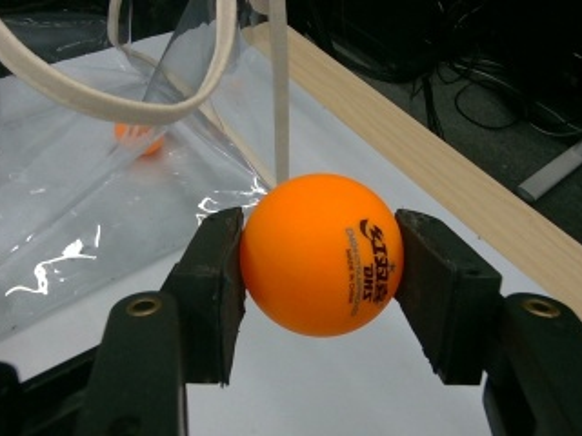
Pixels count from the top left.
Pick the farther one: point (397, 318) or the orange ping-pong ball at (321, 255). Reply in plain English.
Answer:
point (397, 318)
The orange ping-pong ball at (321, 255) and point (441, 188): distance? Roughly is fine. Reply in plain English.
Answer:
Best guess: 35 centimeters.
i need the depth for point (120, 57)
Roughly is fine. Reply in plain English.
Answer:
Around 41 centimeters.
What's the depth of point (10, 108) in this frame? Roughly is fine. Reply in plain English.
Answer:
It's roughly 36 centimeters from the lens.
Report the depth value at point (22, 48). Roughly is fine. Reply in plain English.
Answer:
Estimated at 12 centimeters.
